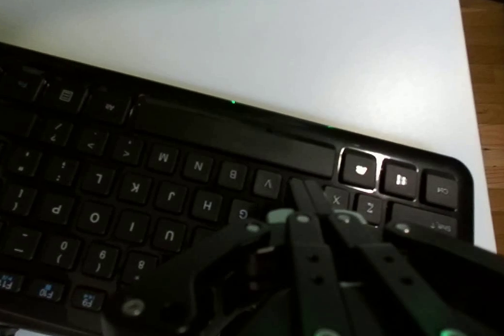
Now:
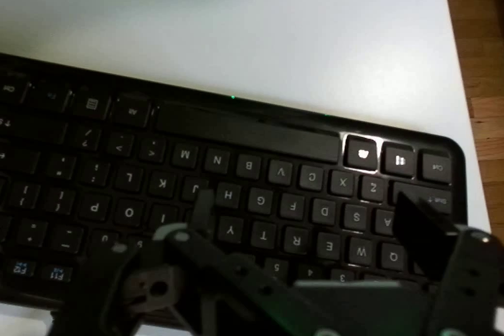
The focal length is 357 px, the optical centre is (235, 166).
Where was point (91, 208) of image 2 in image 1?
[53, 210]
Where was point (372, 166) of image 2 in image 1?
[370, 184]
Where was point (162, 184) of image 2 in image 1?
[135, 188]
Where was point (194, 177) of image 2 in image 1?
[171, 183]
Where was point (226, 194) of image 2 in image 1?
[205, 205]
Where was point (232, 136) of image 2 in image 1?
[217, 141]
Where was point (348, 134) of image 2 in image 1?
[345, 147]
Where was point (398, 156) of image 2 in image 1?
[399, 175]
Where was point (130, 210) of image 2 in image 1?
[96, 215]
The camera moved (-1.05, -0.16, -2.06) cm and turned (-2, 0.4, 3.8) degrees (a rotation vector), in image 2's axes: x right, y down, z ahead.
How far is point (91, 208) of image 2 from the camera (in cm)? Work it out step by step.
In image 1: (53, 210)
Lens distortion: small
Without the rotation = (53, 210) rotated by (2, -0.4, -3.8) degrees = (54, 210)
Parallax in x = 54 - 91 = -37 px
Pixels from centre = 54 - 235 = -181 px
Depth = (focal length · move right - pixels from centre · move ahead) / parallax = (357 · (-1.05) - (-181) · (-2.06)) / (-37) = (-374.85 - 372.86) / (-37) = -747.71 / (-37) = 20.2 cm
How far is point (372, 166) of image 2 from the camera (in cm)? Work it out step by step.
In image 1: (370, 184)
Lens distortion: small
Without the rotation = (370, 184) rotated by (2, -0.4, -3.8) degrees = (368, 163)
Parallax in x = 368 - 372 = -4 px, too small to triangulate
Depth by eye ≈ 21.6 cm
